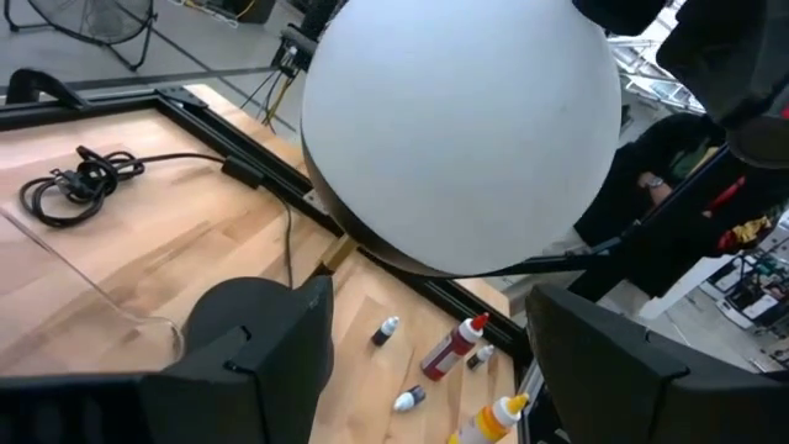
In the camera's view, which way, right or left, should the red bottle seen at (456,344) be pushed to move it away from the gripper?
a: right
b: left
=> a
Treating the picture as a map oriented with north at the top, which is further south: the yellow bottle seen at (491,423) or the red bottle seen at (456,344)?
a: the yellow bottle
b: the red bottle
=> a
